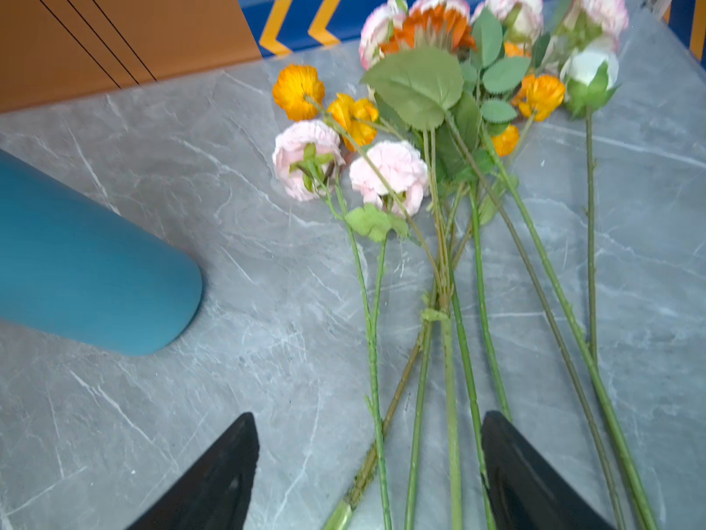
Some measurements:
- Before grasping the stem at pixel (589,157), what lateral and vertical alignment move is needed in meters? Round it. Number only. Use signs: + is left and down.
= (-0.20, -0.04)
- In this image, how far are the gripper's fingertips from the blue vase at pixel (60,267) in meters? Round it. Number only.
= 0.22
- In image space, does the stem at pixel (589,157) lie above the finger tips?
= yes
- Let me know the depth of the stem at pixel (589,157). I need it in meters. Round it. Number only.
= 0.27
